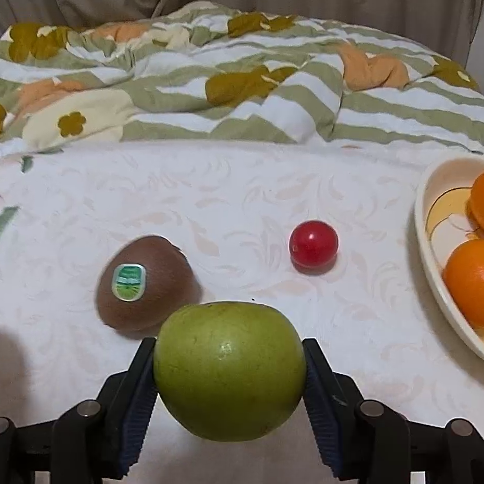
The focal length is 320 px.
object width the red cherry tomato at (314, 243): 3.1 centimeters
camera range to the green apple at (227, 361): 8.8 centimeters
